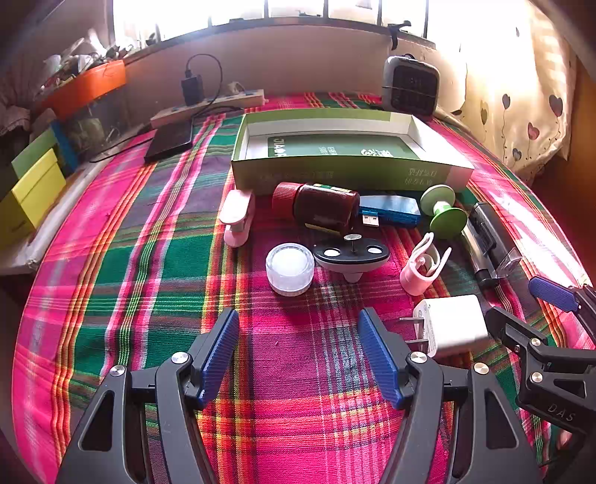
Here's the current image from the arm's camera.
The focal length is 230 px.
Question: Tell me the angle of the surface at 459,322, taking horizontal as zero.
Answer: ~1°

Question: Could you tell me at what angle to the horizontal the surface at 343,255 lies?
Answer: ~23°

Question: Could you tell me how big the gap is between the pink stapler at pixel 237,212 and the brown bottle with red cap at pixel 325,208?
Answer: ~1.4 centimeters

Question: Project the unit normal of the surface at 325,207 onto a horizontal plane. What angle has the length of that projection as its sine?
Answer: ~46°

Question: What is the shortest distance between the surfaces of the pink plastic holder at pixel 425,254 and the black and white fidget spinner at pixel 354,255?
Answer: ~1.2 centimeters

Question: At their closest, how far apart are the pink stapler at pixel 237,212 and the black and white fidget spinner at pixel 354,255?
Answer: ~4.6 centimeters

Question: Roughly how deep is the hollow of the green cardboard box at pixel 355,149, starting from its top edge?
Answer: ~3.3 centimeters

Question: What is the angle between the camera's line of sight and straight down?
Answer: ~41°

